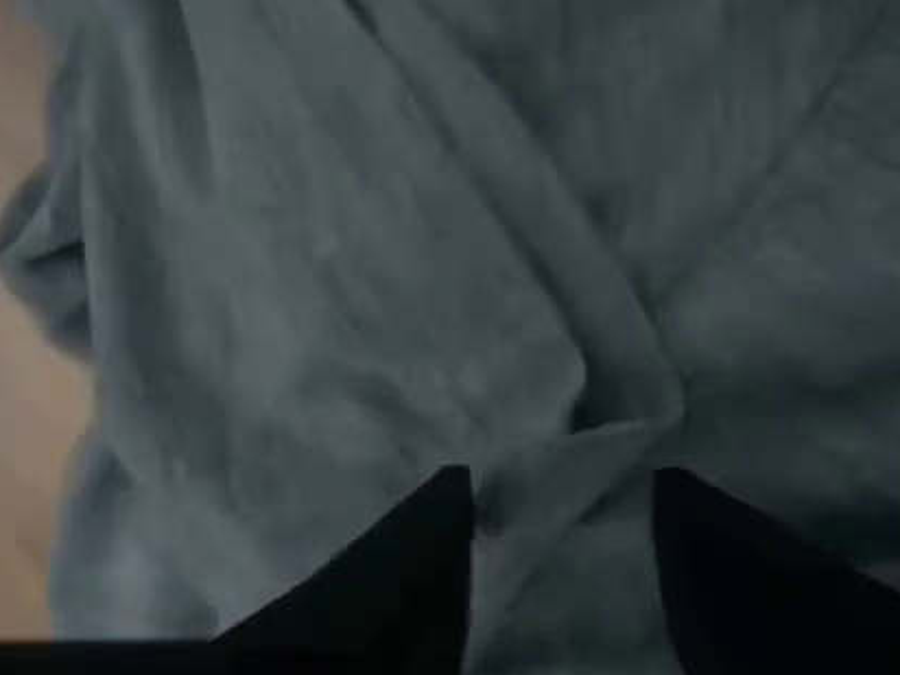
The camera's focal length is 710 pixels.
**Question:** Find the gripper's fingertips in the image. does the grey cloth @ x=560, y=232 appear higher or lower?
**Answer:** Higher.

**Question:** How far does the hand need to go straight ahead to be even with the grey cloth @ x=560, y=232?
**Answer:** 0.033 m.

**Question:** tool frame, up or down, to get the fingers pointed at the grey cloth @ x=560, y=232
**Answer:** Up.

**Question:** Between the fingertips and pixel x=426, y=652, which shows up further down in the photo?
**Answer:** Pixel x=426, y=652.

